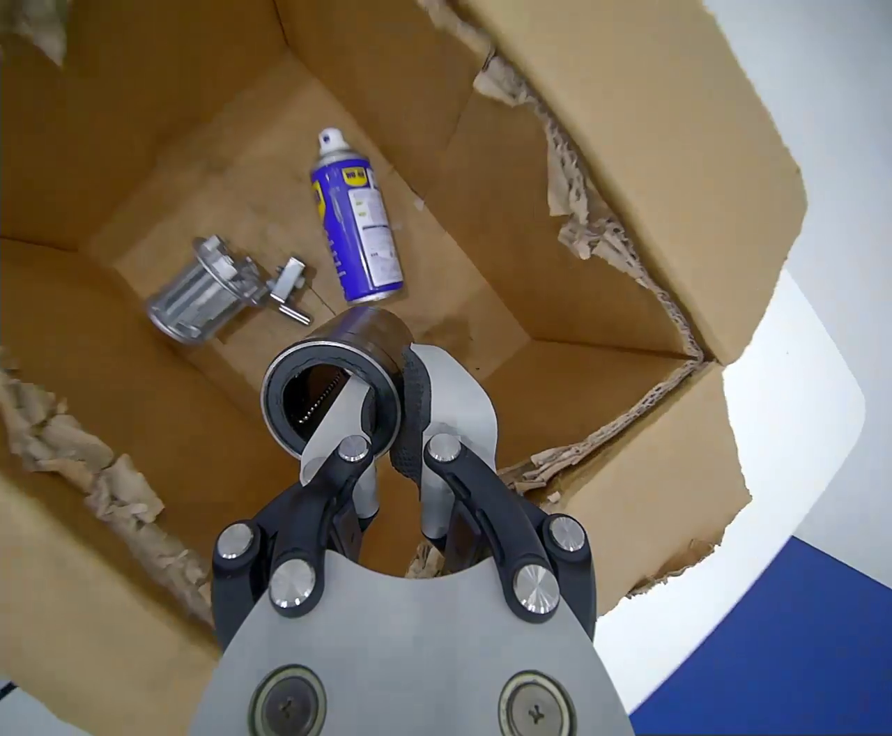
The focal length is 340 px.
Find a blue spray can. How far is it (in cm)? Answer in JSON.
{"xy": [357, 223], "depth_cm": 22.3}
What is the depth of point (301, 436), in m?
0.12
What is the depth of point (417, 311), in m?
0.28
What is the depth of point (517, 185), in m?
0.15
